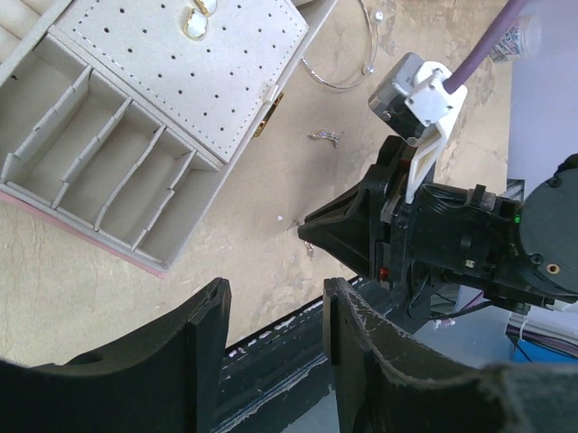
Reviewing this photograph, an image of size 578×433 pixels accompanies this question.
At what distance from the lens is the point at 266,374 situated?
1.192 ft

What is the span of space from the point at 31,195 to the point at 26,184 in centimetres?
1.1

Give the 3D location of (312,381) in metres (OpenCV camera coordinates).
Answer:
(0.024, 0.172, 0.402)

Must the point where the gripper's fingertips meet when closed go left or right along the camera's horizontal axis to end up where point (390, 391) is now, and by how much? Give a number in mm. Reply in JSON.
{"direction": "right", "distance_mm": 17}

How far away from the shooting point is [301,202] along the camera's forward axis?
367 millimetres

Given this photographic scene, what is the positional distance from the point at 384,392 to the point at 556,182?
0.521 feet

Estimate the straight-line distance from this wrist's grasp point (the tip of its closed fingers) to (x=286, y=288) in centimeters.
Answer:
22.8

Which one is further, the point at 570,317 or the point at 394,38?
the point at 570,317

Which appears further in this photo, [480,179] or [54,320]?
[480,179]

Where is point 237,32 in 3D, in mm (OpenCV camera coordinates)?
(-28, -100, 211)

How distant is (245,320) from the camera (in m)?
0.344

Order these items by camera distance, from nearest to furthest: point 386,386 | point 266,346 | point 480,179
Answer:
1. point 386,386
2. point 266,346
3. point 480,179

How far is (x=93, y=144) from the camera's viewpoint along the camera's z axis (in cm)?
17.2

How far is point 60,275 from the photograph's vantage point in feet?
0.799

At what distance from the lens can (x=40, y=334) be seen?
0.241 metres

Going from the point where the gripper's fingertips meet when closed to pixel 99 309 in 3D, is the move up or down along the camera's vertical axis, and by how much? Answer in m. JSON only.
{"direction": "down", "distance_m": 0.036}

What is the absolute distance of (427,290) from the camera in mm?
525

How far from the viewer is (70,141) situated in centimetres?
18.5

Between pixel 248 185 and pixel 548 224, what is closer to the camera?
pixel 548 224

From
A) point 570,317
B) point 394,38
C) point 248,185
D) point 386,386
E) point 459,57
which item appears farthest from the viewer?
point 570,317

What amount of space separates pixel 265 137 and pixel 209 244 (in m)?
0.100

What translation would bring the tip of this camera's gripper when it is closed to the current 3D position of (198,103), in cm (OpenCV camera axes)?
(-4.4, -8.5, 5.3)

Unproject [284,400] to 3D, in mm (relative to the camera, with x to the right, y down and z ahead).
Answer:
(-5, 182, 379)

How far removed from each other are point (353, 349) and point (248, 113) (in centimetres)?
16.4

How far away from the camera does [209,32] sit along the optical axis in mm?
202

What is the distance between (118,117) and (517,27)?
23.21 inches

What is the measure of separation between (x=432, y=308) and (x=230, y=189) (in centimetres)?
37.9
